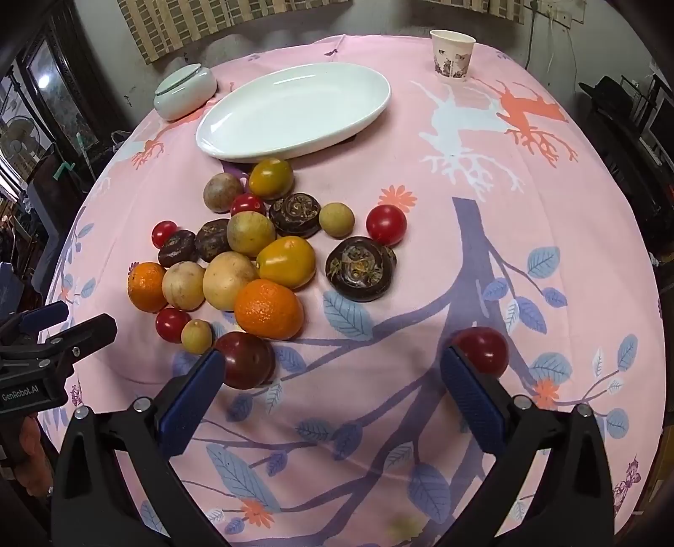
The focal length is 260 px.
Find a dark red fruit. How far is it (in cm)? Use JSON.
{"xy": [387, 223], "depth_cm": 17.9}
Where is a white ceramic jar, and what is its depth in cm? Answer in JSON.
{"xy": [190, 86], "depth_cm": 33.2}
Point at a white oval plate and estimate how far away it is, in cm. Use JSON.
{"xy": [298, 111], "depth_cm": 29.2}
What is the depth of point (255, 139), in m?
0.28
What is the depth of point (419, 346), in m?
0.16
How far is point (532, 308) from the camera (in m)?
0.16
